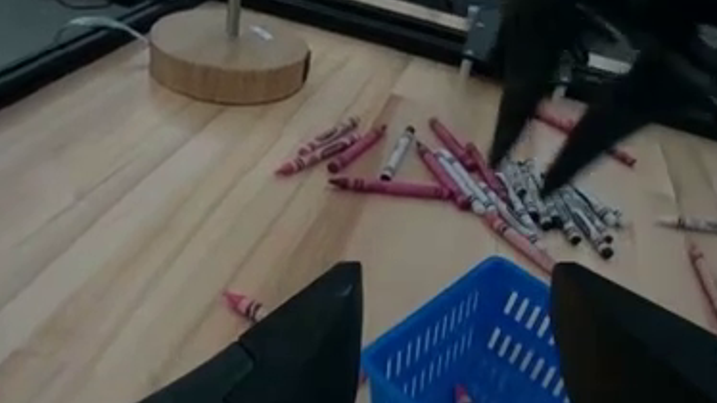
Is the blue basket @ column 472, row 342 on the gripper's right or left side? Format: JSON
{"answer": "right"}
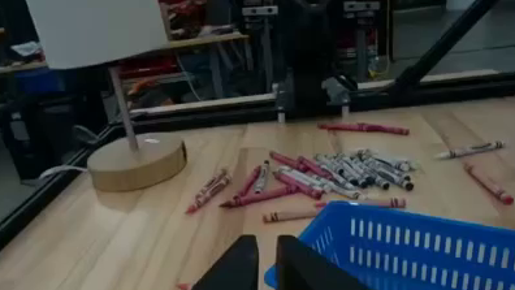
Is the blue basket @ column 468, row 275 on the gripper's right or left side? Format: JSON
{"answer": "right"}
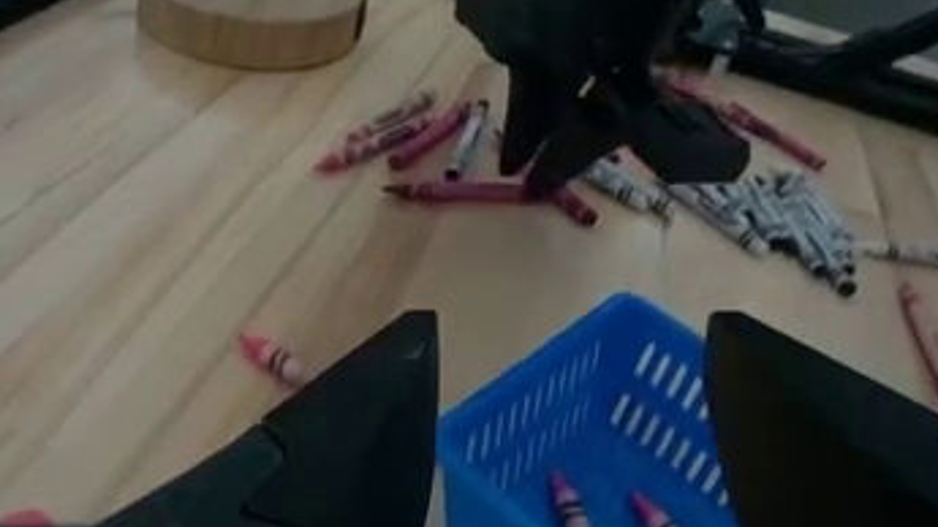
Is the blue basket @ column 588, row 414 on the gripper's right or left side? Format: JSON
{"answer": "right"}
